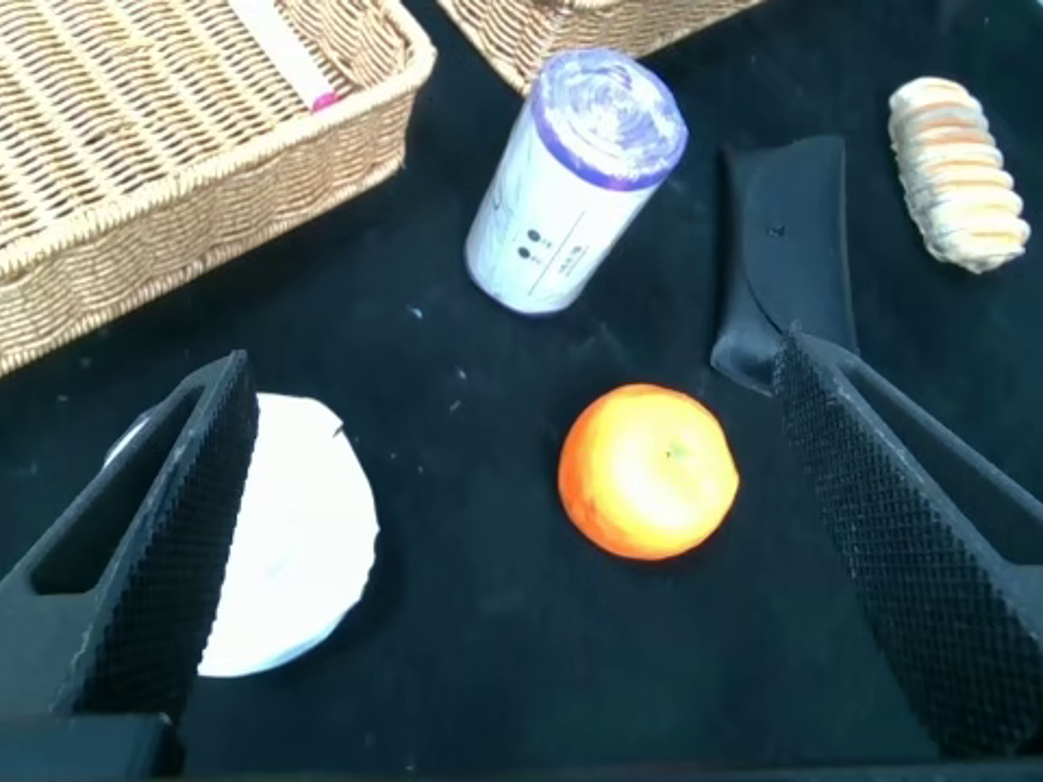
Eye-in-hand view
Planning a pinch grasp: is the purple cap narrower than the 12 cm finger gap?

yes

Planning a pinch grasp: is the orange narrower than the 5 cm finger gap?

no

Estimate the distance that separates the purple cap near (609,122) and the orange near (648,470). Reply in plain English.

It comes to 14 cm.

